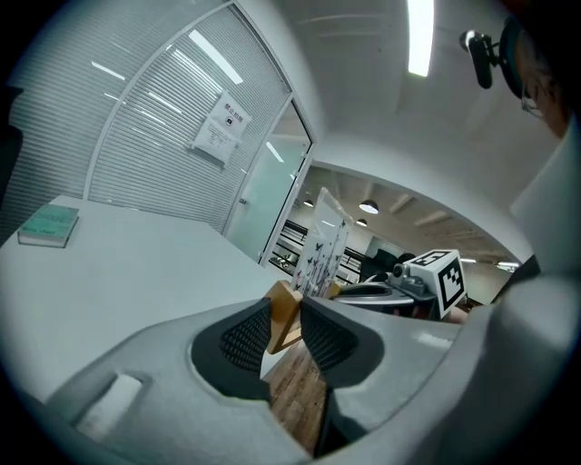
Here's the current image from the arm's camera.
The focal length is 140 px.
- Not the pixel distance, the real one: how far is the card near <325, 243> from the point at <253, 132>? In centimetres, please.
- Around 136.9 cm.
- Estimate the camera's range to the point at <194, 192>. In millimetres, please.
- Approximately 889 mm.
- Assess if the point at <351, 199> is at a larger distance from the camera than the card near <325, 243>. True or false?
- True.
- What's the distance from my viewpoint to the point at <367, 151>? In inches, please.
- Looks like 71.5 in.
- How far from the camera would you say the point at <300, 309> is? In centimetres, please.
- Depth: 10.4 cm.
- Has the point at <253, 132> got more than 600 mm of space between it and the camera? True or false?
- True.
